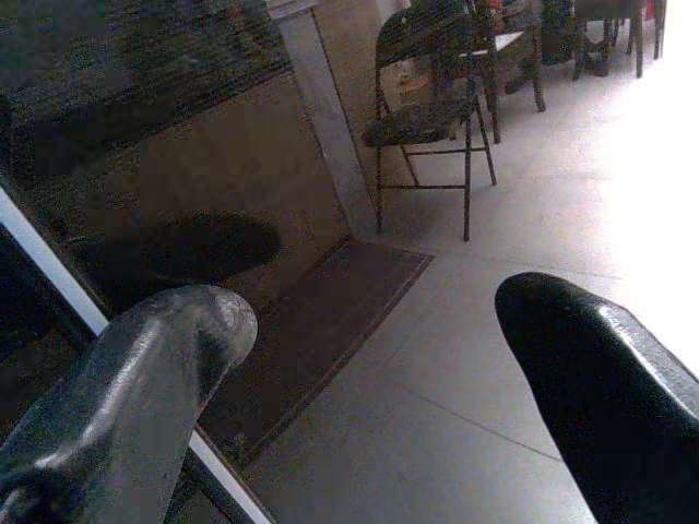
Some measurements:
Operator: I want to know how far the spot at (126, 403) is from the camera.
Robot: 6.1 cm.
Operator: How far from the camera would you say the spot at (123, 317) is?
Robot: 7.6 cm.
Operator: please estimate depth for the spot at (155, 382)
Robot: 6.7 cm.
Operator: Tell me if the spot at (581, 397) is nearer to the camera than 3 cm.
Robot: No.
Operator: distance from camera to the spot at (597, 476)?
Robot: 7.2 cm.
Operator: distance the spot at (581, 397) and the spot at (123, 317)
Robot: 7.9 cm.
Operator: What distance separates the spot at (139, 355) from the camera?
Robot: 6.7 cm.
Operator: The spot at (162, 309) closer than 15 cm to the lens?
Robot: Yes.
